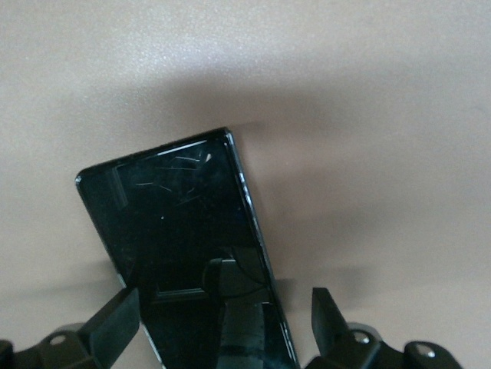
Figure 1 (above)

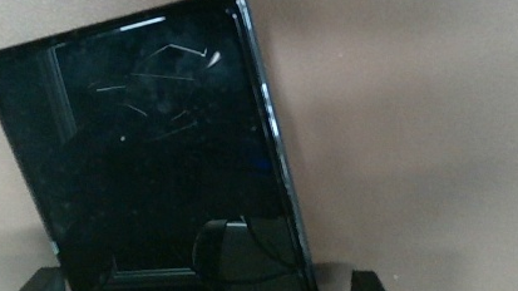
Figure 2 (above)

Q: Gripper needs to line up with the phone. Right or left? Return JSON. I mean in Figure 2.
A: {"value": "left"}
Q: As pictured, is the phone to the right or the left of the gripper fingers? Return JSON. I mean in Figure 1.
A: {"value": "left"}
